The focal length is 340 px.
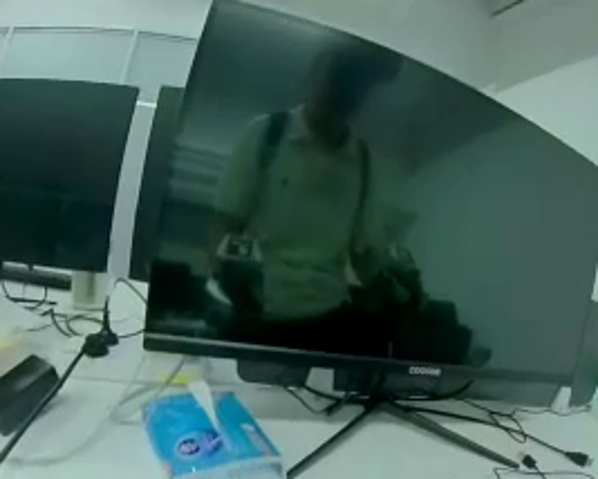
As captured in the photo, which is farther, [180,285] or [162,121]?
[162,121]

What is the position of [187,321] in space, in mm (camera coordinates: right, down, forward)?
(-105, 72, 301)

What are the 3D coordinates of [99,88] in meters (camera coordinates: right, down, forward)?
(-0.376, -0.302, 0.608)

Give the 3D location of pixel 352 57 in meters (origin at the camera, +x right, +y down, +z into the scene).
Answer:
(0.053, -0.195, 0.350)

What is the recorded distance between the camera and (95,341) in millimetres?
398

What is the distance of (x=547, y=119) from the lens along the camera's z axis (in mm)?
1928

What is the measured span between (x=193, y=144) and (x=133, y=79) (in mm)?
2893

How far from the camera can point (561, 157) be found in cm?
41.4

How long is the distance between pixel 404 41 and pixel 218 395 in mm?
3386

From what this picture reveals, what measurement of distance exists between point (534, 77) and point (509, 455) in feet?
8.994

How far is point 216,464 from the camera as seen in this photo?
0.716 feet

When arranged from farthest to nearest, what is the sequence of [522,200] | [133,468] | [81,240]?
[81,240]
[522,200]
[133,468]

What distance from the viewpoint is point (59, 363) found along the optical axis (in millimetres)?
390

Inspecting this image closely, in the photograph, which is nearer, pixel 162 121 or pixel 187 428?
pixel 187 428

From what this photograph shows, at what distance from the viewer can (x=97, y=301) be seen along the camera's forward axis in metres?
0.654

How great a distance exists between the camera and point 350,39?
351mm

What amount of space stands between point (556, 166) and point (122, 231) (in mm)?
2808

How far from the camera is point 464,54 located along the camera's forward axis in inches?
117.20

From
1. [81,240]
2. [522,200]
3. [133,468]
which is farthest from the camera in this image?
[81,240]

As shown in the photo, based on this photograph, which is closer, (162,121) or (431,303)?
(431,303)

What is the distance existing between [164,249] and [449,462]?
15.82 inches

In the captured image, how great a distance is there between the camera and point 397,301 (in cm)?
34.6

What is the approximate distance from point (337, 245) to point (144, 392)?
1.003ft
